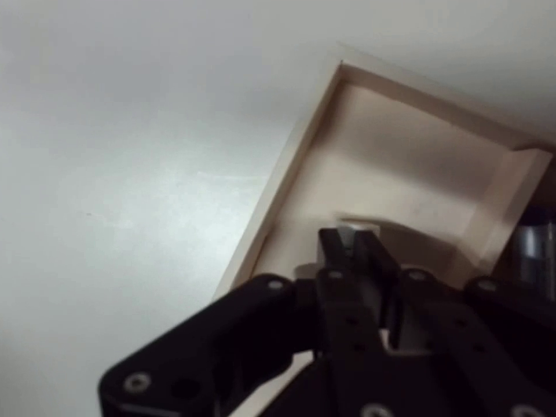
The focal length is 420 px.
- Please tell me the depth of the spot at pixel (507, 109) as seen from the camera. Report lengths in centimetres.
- It's about 19 cm away.
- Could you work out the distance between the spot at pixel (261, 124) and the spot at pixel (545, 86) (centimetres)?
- 13 cm
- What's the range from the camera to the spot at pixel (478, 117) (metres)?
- Maybe 0.17 m.
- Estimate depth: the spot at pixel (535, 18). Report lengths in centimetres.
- It's 18 cm away.
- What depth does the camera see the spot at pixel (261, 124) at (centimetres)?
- It's 21 cm away.
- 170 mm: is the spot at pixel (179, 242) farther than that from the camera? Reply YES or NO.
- YES
